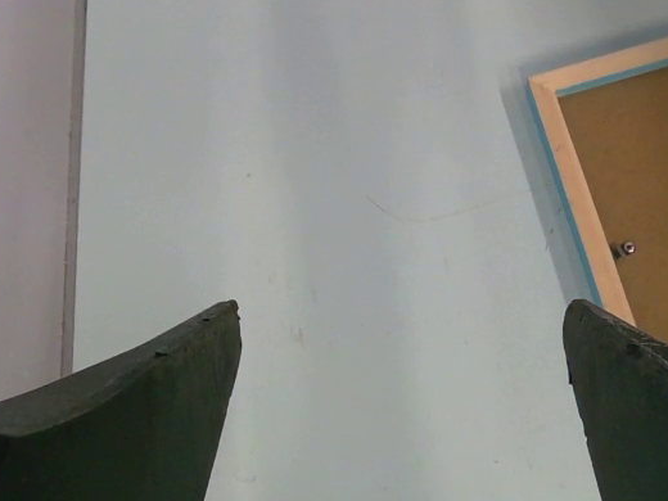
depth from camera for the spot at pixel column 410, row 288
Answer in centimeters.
36.1 centimeters

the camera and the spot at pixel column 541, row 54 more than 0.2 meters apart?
yes

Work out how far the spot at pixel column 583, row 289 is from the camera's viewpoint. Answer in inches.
12.8 inches

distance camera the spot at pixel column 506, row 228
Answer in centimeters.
35.2 centimeters

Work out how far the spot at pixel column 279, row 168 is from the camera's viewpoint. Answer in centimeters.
41.6 centimeters

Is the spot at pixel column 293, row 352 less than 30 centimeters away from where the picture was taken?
no

